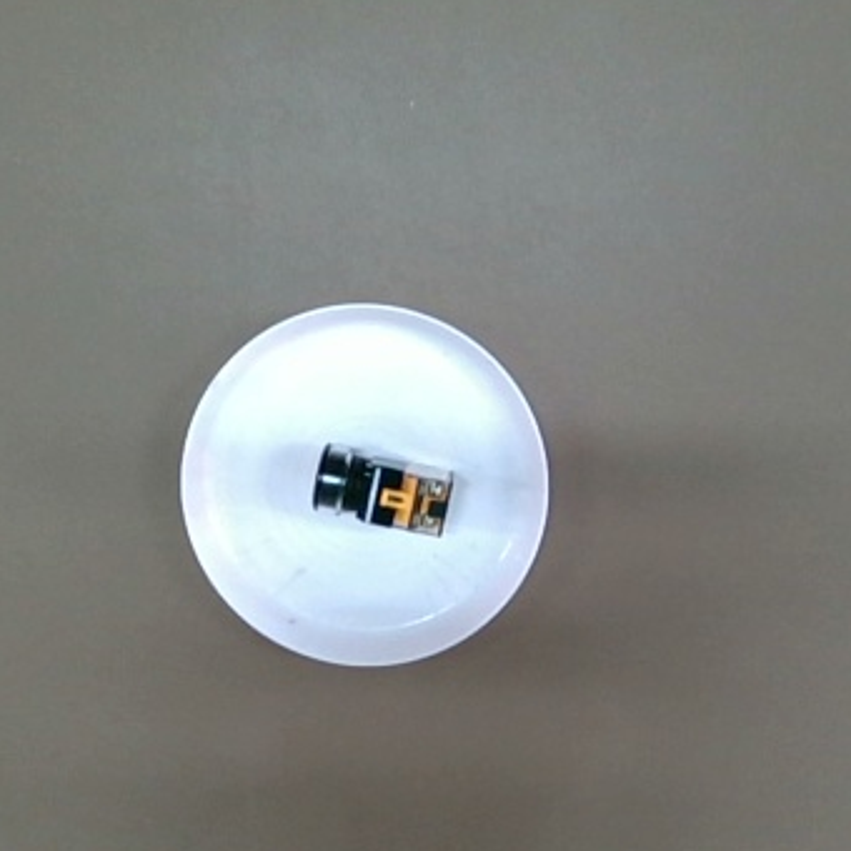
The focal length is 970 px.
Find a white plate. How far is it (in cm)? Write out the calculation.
Position in the image: (376, 379)
Opposite edges: (181, 485), (546, 485)
Span in pixels = 546 - 181 = 365 px
True span ≈ 18.5 cm
Depth = focal length · true span / span in pixels = 970 · 18.5 / 365 = 49.2 cm
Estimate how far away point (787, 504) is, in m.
0.507
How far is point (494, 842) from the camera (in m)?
0.558
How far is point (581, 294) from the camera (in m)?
0.481
